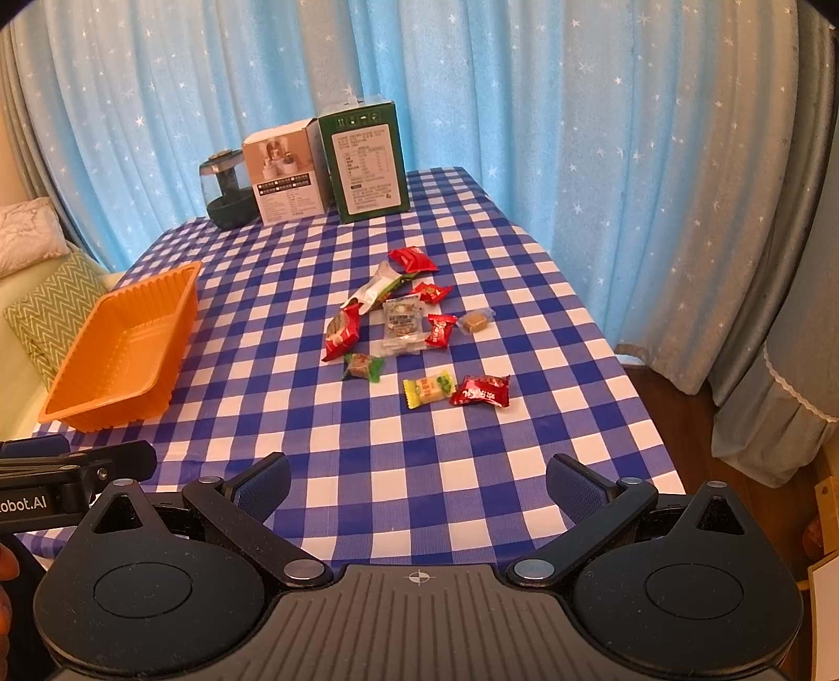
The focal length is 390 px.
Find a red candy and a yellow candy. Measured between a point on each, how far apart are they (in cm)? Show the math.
Red candy: at (481, 392), depth ≈ 34.6 cm
Yellow candy: at (428, 389), depth ≈ 36.0 cm
Gap in the image plane ≈ 4.7 cm
Depth gap = 36.0 - 34.6 = 1.4 cm
Straight-line distance = √(gap in the image plane² + depth gap²) = √(4.7² + 1.4²) = 4.9 cm
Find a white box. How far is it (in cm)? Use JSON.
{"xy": [286, 176], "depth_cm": 66.3}
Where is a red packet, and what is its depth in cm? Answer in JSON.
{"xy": [342, 333], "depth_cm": 40.2}
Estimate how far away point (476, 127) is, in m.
0.80
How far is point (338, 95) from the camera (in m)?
0.72
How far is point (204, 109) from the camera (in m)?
0.81
